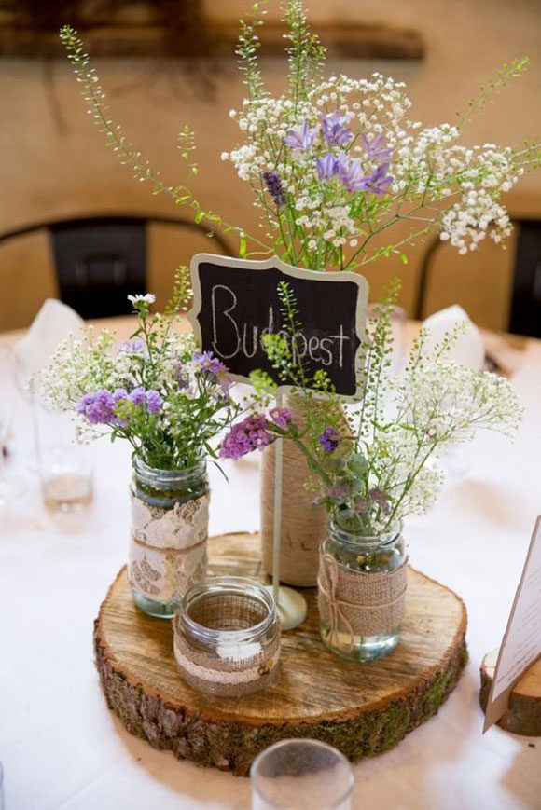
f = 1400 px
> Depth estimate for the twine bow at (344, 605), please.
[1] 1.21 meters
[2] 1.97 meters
1
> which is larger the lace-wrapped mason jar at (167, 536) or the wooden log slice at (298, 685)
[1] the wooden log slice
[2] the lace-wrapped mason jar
1
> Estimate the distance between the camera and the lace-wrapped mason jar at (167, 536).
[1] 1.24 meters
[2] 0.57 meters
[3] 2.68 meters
1
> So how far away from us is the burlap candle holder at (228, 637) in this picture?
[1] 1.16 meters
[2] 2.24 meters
1
